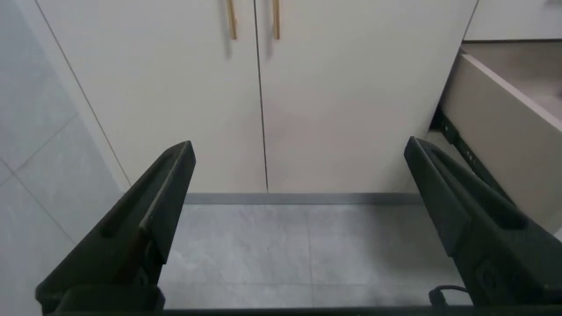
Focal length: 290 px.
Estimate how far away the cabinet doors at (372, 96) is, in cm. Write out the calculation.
Actual span: about 40.0 cm
Endpoints: (262, 96), (439, 96)
Span in the image = 439 - 262 = 177 px
Distance = focal length * actual span / span in the image = 290 * 40.0 / 177 = 65.5 cm
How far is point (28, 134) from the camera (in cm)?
54.8
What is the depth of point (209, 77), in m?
0.620
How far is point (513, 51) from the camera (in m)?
0.583
